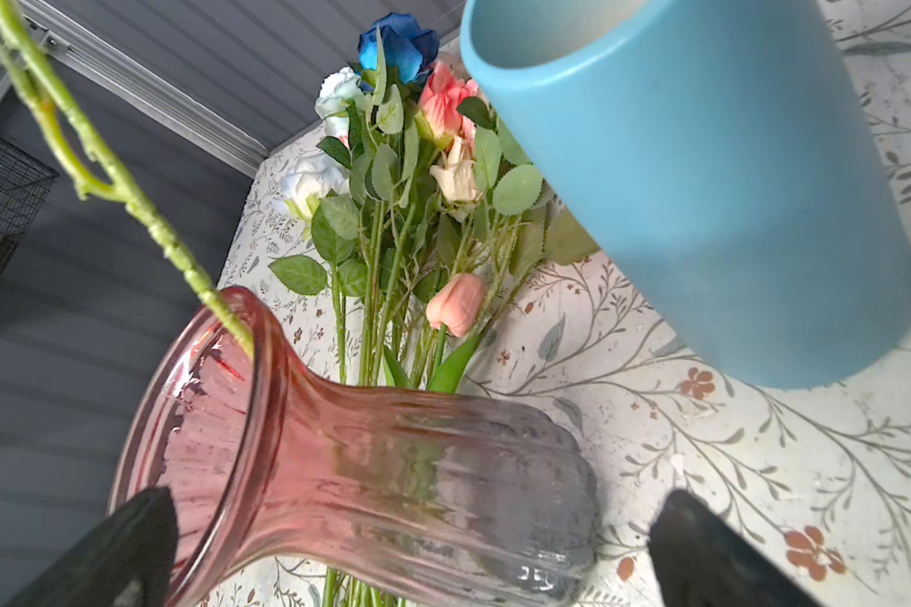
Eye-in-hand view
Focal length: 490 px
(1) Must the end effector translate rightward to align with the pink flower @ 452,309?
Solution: yes
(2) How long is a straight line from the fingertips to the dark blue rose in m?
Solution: 0.351
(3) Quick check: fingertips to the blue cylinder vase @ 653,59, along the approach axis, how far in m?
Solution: 0.045
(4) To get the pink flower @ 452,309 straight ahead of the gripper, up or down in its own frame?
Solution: down
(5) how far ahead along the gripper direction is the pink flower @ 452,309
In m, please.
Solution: 0.220
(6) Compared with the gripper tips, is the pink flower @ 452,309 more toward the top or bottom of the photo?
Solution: top
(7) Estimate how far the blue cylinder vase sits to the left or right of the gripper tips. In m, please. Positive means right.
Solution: +0.048
